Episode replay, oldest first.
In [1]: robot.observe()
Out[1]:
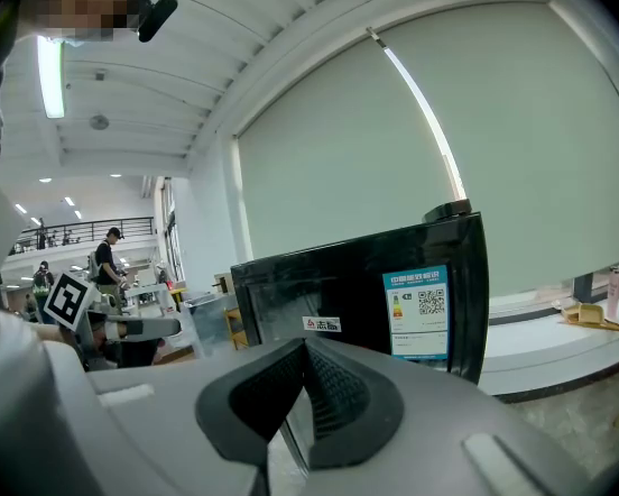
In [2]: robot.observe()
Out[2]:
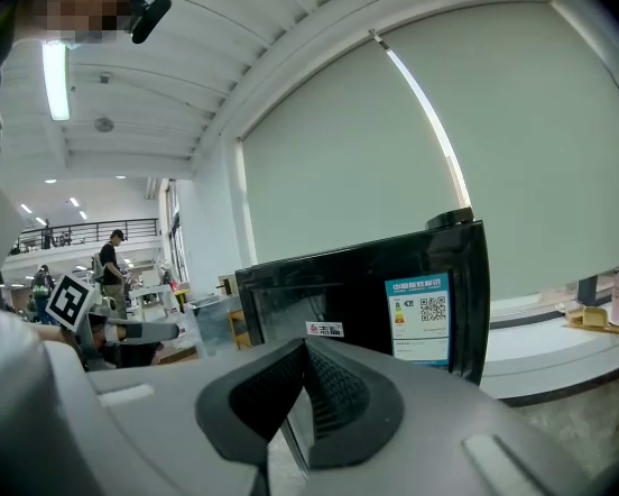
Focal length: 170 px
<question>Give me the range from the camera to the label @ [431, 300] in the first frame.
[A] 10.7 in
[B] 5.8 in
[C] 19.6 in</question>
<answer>B</answer>
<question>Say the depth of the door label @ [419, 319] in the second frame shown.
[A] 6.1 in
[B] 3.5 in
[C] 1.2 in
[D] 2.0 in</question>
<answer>A</answer>
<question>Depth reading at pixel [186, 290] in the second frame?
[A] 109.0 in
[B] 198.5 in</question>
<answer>A</answer>
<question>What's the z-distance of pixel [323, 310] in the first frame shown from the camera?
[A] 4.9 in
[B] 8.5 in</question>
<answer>B</answer>
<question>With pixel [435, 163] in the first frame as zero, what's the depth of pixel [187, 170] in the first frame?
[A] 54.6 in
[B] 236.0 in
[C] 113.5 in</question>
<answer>A</answer>
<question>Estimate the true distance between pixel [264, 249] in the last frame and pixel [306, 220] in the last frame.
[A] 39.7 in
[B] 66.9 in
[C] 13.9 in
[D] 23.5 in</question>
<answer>D</answer>
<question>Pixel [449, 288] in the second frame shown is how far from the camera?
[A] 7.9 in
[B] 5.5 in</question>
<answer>B</answer>
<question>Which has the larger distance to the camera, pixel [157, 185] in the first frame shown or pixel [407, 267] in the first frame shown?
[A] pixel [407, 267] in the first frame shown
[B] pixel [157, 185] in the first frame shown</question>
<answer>B</answer>
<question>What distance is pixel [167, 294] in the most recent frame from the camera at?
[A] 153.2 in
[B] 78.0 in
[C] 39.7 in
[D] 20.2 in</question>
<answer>B</answer>
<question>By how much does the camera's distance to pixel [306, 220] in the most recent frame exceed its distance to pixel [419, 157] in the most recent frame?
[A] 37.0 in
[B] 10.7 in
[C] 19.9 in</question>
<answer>C</answer>
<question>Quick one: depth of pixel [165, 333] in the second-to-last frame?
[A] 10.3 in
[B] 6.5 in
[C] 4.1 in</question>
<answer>B</answer>
